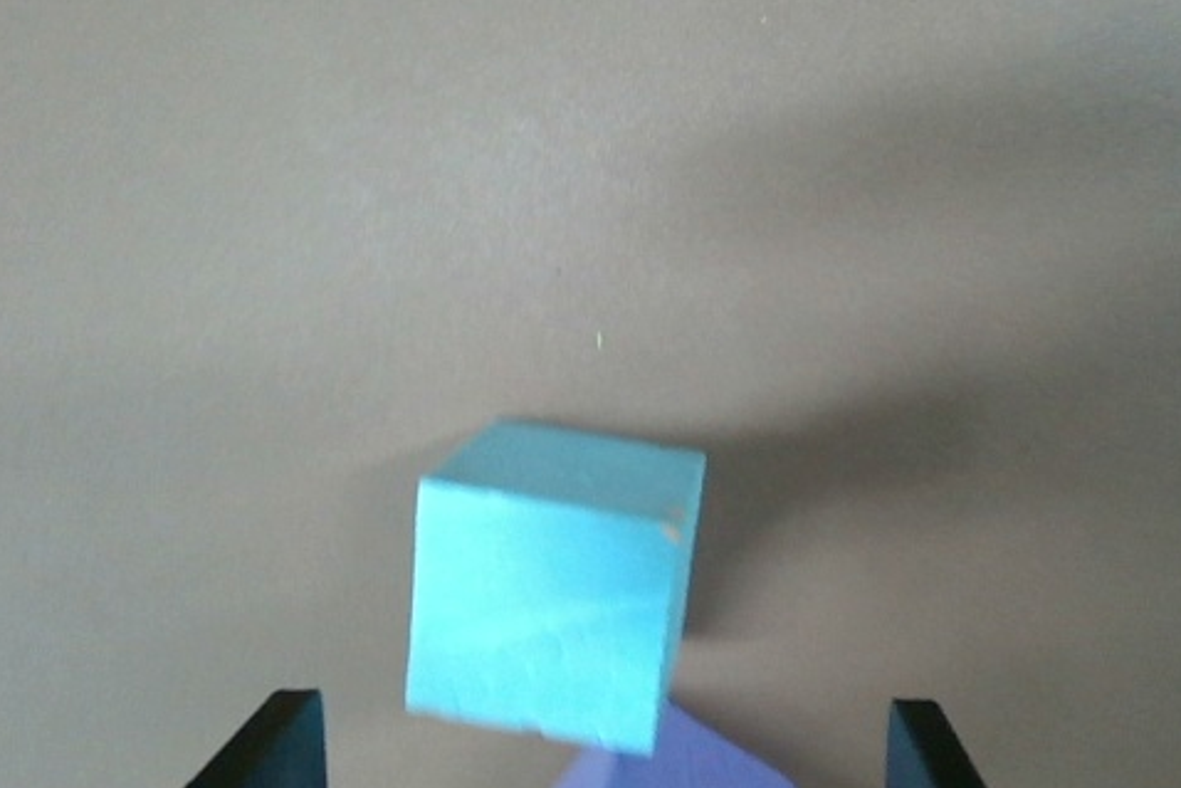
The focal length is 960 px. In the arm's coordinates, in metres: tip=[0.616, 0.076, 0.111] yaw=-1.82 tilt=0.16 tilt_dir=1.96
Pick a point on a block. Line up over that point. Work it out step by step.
Block: pixel (552, 547)
Spot straight below the gripper: (653, 613)
Gap right in the picture ≈ -0.023 m
Gap up in the picture ≈ 0.016 m
Picture right, in the arm's axes = (cos(yaw), sin(yaw)) = (cos(-1.82), sin(-1.82)) = (-0.247, -0.969)
Picture up, in the arm's axes = (-sin(yaw), cos(yaw)) = (0.969, -0.247)
Move = gap right × picture right + gap up × picture up = -0.023 × (-0.247, -0.969) + 0.016 × (0.969, -0.247) = (0.021, 0.018) m
Goal = tip + move = (0.616, 0.076) + (0.021, 0.018) = (0.637, 0.094) m
Distance to move = √(0.021² + 0.018²) = 0.028 m
Lined up to begin with (within 0.02 m)? 0.028 ≥ 0.02, so no
